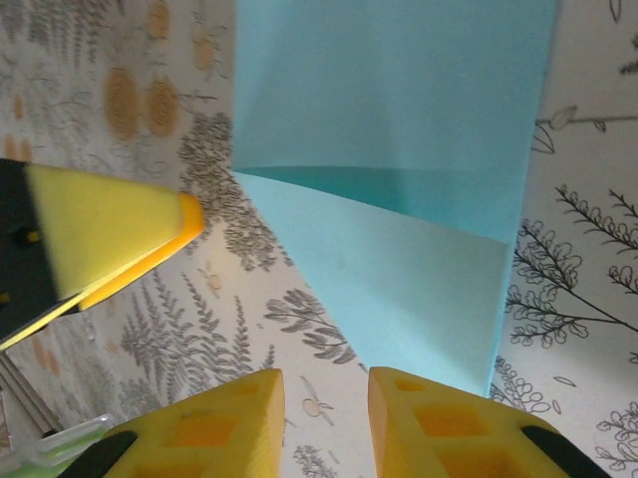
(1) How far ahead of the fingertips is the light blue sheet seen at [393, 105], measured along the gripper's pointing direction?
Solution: 5.3 cm
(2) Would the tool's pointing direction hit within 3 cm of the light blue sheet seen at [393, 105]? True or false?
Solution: false
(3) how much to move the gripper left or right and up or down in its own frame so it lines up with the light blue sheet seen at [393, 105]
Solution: right: 2.1 cm, up: 5.9 cm
